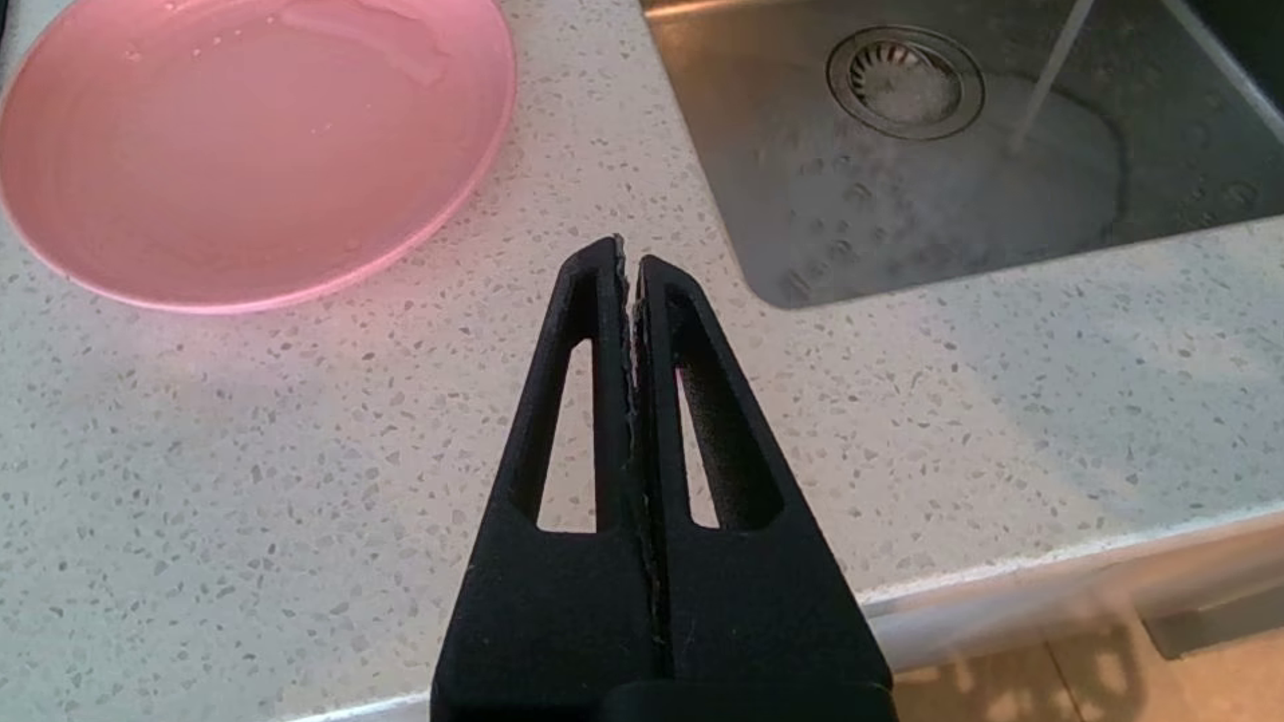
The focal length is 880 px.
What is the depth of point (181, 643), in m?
0.26
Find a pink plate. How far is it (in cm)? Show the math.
Position in the image: (249, 125)
Edges: (14, 225), (496, 8)
Size in the image = √((496 - 14)² + (225 - 8)²) = 529 px
Actual size ≈ 20.0 cm
Depth = focal length · actual size / size in the image = 880 · 20.0 / 529 = 33.3 cm
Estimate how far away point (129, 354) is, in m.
0.31
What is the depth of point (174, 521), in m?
0.27
